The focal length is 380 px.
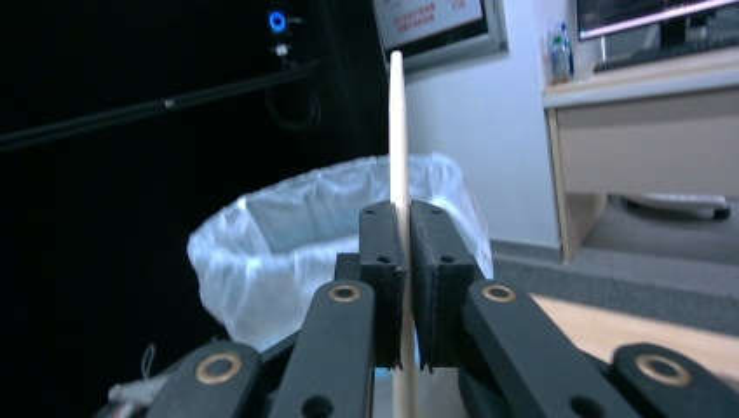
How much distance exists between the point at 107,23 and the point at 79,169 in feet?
1.458

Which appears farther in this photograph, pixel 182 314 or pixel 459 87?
pixel 459 87

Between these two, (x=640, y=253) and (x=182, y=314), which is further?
(x=640, y=253)

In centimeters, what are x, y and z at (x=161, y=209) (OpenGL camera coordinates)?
(-70.1, -0.4, -127.4)

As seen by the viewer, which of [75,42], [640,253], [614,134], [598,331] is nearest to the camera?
[598,331]

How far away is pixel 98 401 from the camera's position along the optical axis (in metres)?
1.206

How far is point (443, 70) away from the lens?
1626mm

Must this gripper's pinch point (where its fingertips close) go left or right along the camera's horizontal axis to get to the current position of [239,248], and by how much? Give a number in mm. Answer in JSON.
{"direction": "left", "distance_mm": 132}

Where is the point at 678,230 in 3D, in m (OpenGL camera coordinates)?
(1.346, -0.096, -1.630)

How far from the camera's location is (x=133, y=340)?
1.257 m

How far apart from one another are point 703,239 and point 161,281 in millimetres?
2091

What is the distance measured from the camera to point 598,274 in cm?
151.2

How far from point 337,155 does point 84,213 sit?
3.196ft

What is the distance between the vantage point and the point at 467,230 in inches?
9.69

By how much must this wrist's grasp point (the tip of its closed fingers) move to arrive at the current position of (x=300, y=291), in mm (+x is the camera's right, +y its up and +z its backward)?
(-49, -42, -110)

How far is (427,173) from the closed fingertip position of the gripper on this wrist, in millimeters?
262

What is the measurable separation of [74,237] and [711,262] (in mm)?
2171

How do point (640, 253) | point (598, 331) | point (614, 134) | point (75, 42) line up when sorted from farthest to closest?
point (640, 253) > point (614, 134) > point (75, 42) > point (598, 331)

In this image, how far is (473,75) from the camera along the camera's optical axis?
5.093ft

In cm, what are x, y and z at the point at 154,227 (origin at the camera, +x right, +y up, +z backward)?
(-72.0, -6.2, -126.5)

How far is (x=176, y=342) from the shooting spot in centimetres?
135.4

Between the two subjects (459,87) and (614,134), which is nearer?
(614,134)

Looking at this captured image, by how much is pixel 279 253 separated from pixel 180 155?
106.8 cm

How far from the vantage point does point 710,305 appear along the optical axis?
4.003ft

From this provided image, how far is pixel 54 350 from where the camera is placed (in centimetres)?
111.0

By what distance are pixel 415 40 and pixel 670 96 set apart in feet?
3.122

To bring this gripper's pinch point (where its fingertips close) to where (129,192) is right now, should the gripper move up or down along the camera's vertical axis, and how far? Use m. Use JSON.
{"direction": "up", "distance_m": 0.059}
